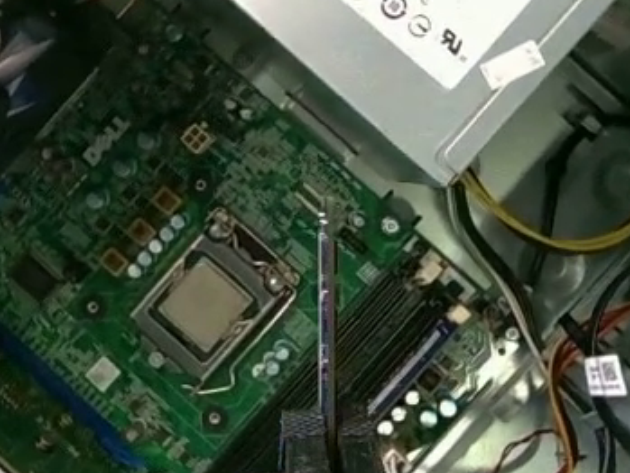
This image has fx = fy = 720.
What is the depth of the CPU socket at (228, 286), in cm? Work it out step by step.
True size: about 6.5 cm
Edges: (168, 356), (264, 245)
Apparent size = sqrt((264 - 168)^2 + (356 - 245)^2) = 147 px
Depth = focal length * true size / apparent size = 720 * 6.5 / 147 = 31.8 cm
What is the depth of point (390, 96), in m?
0.18
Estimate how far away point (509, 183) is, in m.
0.33
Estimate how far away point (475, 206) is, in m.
0.33
